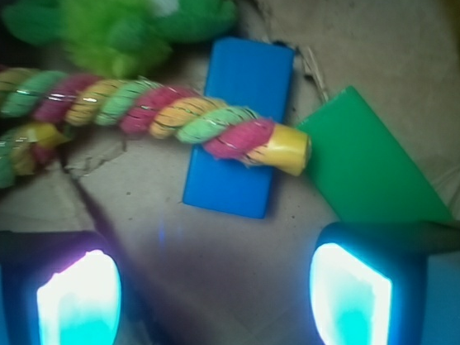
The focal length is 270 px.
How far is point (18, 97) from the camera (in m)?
0.086
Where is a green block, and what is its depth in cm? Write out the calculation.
Location: (367, 178)
Endpoints: (331, 206), (402, 149)
Span in pixels = sqrt((402 - 331)^2 + (206 - 149)^2) = 91 px
Real span: about 2.9 cm
Depth = focal length * real span / span in pixels = 270 * 2.9 / 91 = 8.6 cm
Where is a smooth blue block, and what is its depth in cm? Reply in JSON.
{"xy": [250, 72], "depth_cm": 10.0}
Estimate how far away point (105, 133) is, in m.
0.116
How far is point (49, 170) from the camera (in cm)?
11.4
